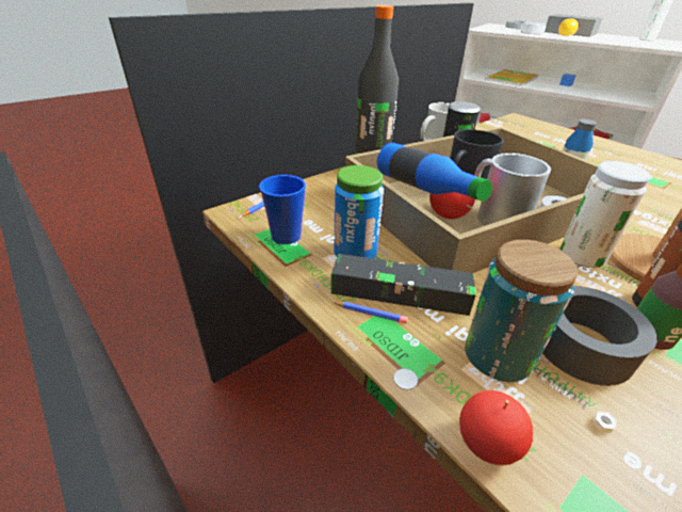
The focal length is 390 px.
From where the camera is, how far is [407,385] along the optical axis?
1.349 ft

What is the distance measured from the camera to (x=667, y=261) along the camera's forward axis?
474 mm

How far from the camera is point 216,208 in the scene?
698mm

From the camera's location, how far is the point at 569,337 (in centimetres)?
41.2

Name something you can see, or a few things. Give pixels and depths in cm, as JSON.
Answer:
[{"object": "jar", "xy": [604, 212], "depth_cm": 53.0}, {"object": "pencil", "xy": [373, 312], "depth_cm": 48.9}, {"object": "bottle", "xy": [377, 89], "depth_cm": 71.5}]

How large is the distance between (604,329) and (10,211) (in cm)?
65.9

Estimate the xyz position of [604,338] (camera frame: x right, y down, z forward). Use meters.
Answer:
(0.322, 0.101, 0.474)

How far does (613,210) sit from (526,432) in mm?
358

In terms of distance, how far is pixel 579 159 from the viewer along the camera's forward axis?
732mm

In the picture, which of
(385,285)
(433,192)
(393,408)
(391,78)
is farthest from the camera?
(391,78)

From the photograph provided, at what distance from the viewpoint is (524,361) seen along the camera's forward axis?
1.288ft

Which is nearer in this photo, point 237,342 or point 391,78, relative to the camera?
point 391,78

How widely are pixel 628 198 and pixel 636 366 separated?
227 millimetres

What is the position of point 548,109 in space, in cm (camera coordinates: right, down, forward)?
(95.6, -67.6, 179.4)

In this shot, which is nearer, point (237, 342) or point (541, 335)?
point (541, 335)

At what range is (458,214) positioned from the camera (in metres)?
0.65

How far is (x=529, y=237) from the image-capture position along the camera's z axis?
23.34 inches

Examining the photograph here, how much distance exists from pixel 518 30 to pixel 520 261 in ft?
5.40
